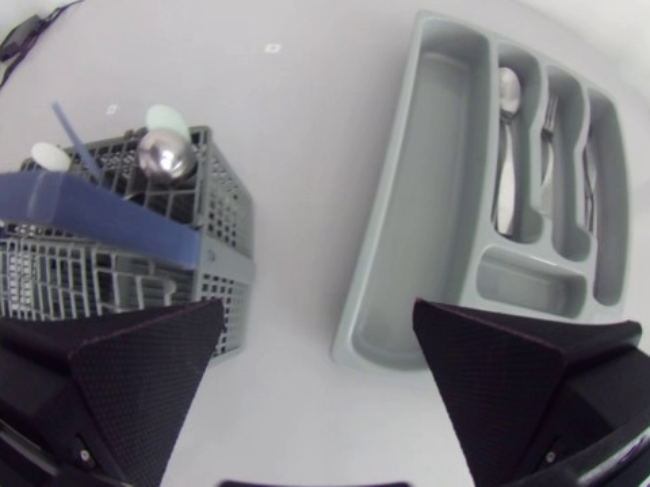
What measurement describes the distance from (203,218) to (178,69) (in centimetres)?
29.8

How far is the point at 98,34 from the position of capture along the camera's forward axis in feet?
1.21

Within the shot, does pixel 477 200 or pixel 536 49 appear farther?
pixel 536 49

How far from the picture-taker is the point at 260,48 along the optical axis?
1.046ft

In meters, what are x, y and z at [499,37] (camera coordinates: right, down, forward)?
(0.192, -0.223, 0.240)

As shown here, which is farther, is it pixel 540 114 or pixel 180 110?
pixel 180 110

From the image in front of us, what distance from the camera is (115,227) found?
0.297 feet

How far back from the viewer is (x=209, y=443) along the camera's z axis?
0.23 m

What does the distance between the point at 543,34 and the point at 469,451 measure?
565 mm

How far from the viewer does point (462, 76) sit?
293 mm

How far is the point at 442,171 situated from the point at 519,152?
97 mm

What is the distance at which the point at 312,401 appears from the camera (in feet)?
0.79

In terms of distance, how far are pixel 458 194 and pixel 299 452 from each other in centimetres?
27.8

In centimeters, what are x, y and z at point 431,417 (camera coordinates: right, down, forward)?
(9.5, 15.7, 23.2)

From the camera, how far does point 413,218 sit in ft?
0.87

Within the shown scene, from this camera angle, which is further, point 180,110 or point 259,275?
point 180,110

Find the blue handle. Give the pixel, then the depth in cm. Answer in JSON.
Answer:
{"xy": [62, 215], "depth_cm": 6.7}

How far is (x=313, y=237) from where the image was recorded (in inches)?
10.58
